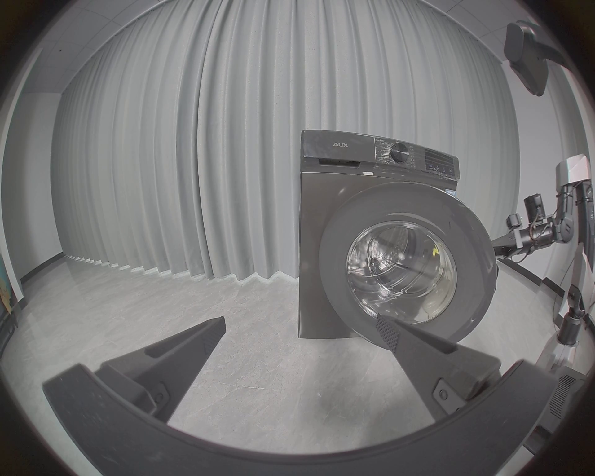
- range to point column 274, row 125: 85.6 cm
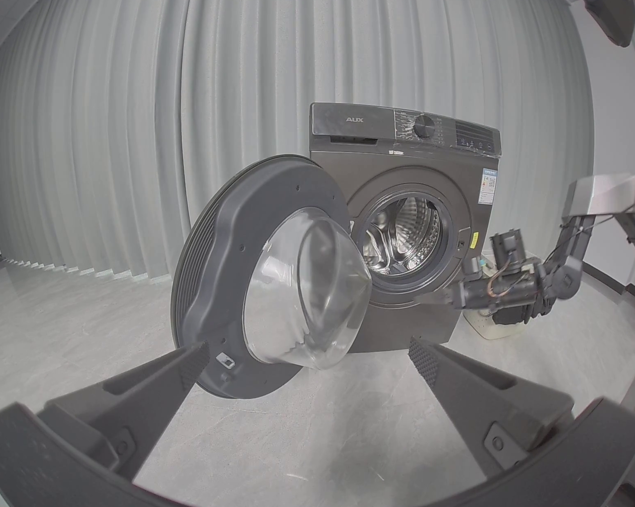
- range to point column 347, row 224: 51.3 cm
